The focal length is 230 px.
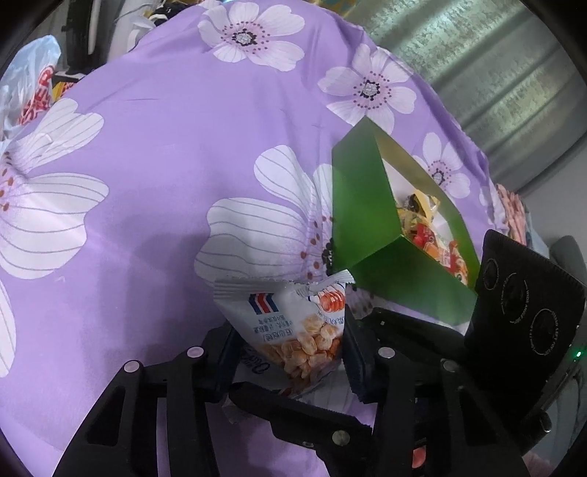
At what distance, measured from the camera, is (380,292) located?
180 millimetres

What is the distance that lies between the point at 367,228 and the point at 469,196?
563 millimetres

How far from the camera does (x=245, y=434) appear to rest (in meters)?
0.08

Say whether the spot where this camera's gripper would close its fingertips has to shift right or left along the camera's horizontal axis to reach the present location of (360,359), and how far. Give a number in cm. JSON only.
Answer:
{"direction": "right", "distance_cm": 2.7}

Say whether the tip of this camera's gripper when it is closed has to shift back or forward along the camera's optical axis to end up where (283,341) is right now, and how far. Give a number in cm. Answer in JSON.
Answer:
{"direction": "back", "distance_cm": 3.9}

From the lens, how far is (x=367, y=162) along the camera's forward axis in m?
0.18

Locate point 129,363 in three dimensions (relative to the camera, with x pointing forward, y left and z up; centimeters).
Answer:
(6.3, 6.3, -4.4)

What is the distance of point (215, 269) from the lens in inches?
4.55

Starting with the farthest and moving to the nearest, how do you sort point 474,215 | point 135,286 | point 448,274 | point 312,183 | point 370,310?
point 474,215, point 312,183, point 370,310, point 448,274, point 135,286

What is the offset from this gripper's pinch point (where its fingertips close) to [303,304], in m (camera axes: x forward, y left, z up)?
(-0.033, -0.005, 0.011)

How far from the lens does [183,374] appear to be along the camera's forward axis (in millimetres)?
63

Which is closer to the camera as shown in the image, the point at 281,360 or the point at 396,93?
the point at 281,360

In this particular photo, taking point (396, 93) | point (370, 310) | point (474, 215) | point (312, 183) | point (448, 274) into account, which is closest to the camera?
point (448, 274)

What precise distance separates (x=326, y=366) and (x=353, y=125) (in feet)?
1.48

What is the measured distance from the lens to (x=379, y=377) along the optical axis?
0.229ft

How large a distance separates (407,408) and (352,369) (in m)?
0.04

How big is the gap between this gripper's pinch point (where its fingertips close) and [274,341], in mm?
40

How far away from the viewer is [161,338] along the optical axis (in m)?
0.08

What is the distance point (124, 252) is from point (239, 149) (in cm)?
11.9

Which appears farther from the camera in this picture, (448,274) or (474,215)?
(474,215)

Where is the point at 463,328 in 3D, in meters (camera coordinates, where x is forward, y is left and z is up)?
(0.261, -0.268, -0.122)

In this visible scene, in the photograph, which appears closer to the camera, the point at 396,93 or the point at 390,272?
the point at 390,272

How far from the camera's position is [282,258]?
144 millimetres

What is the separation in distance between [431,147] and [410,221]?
342 millimetres

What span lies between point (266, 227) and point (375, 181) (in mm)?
91

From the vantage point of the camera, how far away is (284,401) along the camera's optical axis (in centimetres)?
7.5

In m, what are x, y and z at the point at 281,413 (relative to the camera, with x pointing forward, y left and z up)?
(0.072, 0.004, -0.064)
